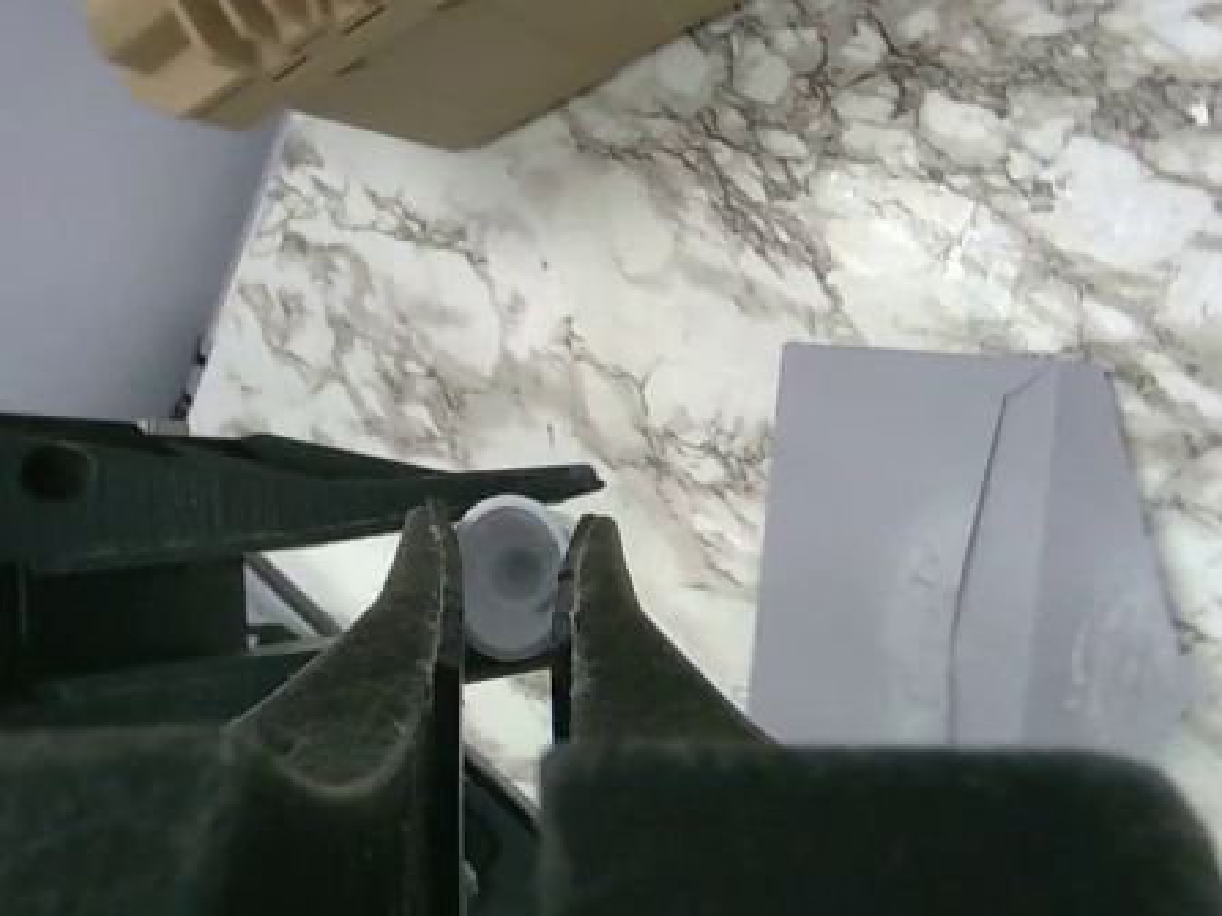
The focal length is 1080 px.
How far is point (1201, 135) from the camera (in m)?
0.38
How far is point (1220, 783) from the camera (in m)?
0.37
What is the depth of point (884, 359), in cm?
43.9
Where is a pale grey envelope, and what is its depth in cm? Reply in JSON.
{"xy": [960, 591], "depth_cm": 41.9}
